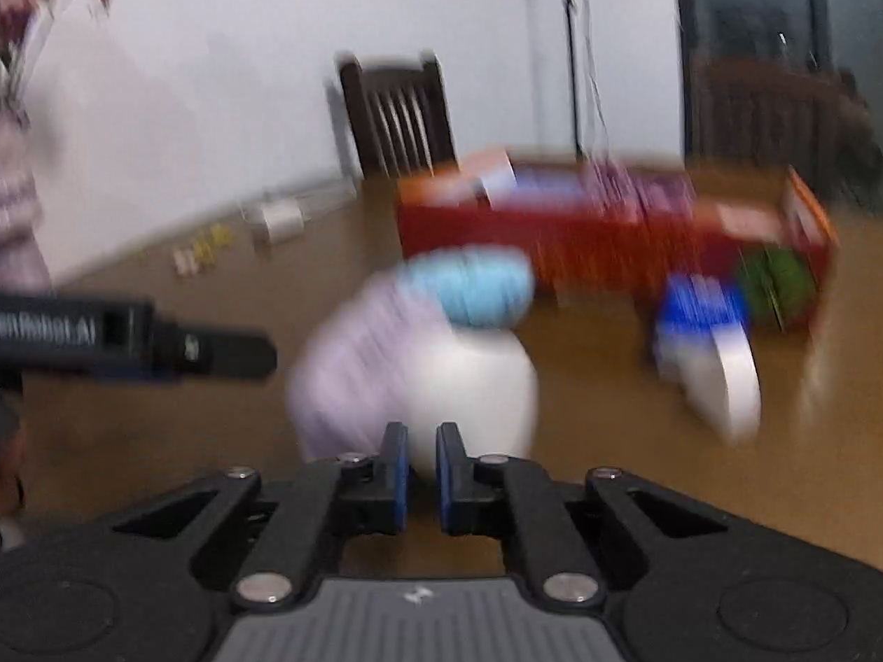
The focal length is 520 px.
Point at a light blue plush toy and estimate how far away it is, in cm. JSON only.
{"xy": [482, 285], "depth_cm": 31.4}
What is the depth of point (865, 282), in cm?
33.1
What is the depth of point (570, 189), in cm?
51.4
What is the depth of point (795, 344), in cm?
26.8
